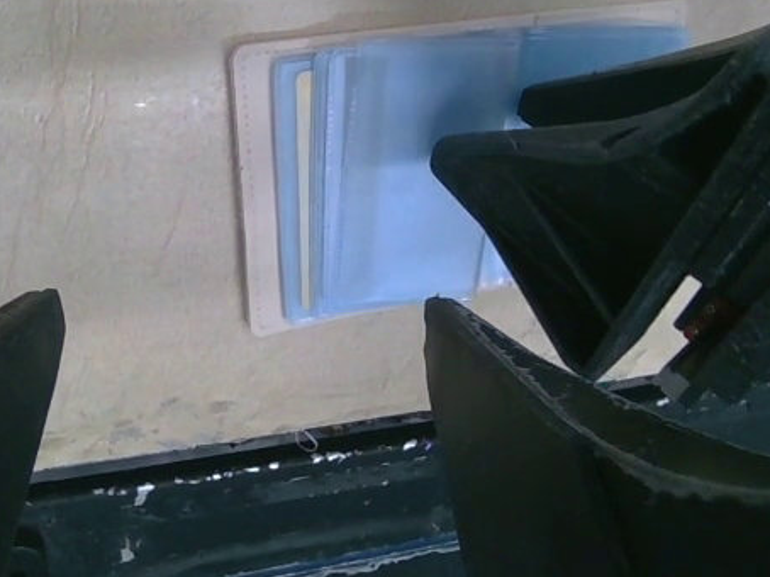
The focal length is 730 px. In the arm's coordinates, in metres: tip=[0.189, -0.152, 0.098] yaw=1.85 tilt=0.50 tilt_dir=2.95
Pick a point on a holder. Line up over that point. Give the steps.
Holder: at (382, 184)
Spot straight below the gripper: (181, 158)
Error right in the picture ≈ 0.067 m
Error up in the picture ≈ -0.014 m
Picture right, in the arm's axes = (cos(yaw), sin(yaw)) = (cos(1.85), sin(1.85)) = (-0.276, 0.961)
Picture up, in the arm's axes = (-sin(yaw), cos(yaw)) = (-0.961, -0.276)
Move = error right · picture right + error up · picture up = 0.067 · (-0.276, 0.961) + (-0.014) · (-0.961, -0.276) = (-0.005, 0.068) m
Goal = tip + move = (0.189, -0.152) + (-0.005, 0.068) = (0.184, -0.084) m
Distance to move = √((-0.005)² + 0.068²) = 0.068 m
Lined up before the move (within 0.02 m)? 0.068 ≥ 0.02, so no
